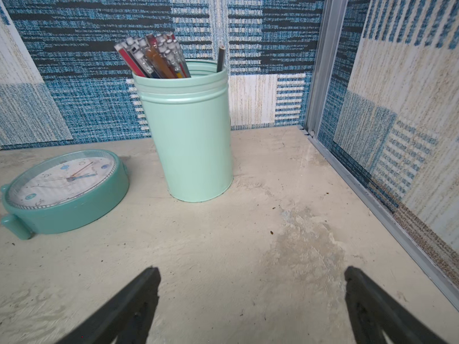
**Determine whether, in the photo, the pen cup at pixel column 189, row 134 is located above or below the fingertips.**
above

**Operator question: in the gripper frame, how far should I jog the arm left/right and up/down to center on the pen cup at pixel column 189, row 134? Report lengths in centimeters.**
left 7.5 / up 2.3

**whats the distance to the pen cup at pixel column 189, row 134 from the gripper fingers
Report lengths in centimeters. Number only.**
17.4

